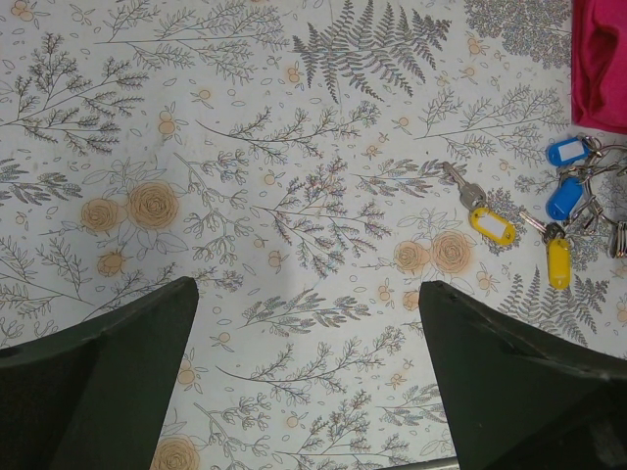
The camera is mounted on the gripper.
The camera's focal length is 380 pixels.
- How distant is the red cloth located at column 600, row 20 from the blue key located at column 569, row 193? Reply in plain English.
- Between the blue key located at column 569, row 193 and the red cloth located at column 600, row 20, the distance is 18 centimeters.
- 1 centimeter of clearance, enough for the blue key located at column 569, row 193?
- Nope
